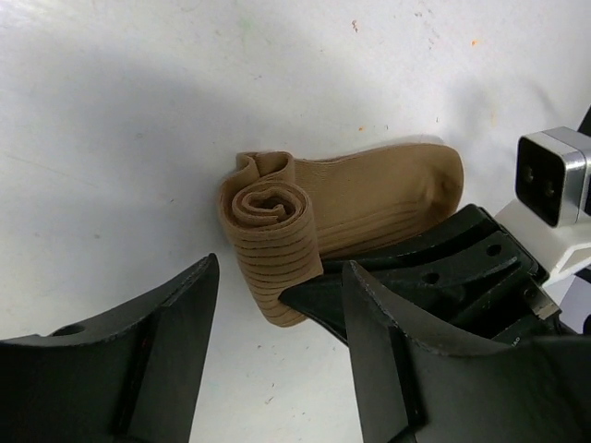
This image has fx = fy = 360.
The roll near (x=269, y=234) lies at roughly 6.7 in from the camera.
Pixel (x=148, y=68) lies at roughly 5.7 in from the camera.
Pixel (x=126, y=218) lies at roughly 6.4 in from the camera.
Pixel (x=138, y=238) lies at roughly 6.7 in from the camera.
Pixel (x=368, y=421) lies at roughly 3.8 in from the camera.
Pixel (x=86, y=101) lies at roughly 5.5 in from the camera.
